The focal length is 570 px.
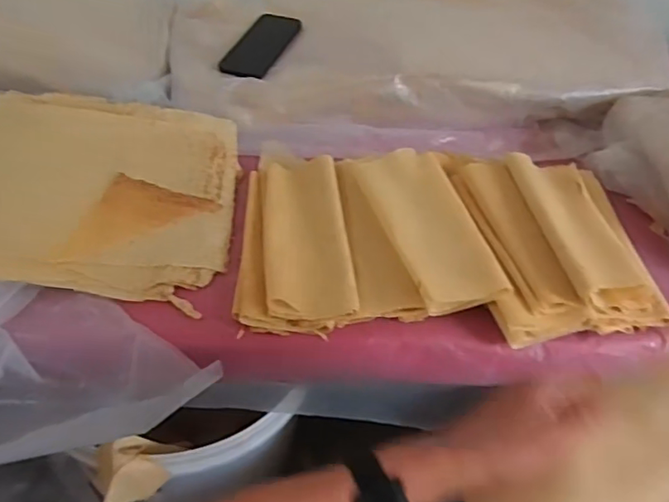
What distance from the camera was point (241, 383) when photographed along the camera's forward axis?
70.5cm

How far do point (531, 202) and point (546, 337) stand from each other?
18.8cm

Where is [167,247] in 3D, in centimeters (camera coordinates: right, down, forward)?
(-20.5, -0.5, 71.0)

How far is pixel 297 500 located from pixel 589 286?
40.1cm

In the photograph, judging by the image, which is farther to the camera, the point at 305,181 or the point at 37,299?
the point at 305,181

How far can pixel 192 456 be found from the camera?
0.790m

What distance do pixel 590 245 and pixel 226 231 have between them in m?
0.451

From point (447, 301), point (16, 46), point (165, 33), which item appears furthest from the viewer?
point (165, 33)

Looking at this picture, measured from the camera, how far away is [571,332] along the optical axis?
661 millimetres

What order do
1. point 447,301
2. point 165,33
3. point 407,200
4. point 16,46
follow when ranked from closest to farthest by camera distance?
1. point 447,301
2. point 407,200
3. point 16,46
4. point 165,33

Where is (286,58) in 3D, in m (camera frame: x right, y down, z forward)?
(-0.075, -0.303, 0.904)

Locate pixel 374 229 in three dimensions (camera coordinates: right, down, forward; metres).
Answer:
(0.051, -0.028, 0.723)

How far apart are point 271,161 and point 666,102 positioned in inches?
23.21

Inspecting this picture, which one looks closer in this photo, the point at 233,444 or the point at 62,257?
the point at 62,257

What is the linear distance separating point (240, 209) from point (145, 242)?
5.38 inches

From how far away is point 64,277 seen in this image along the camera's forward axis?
65.6 cm

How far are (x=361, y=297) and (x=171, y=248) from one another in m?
0.243

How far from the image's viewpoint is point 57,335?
0.633 metres

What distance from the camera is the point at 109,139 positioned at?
2.546ft

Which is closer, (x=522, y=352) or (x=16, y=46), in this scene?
(x=522, y=352)

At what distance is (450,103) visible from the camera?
2.857ft

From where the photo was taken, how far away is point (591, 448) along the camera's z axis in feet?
1.395

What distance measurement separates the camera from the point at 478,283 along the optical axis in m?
0.658
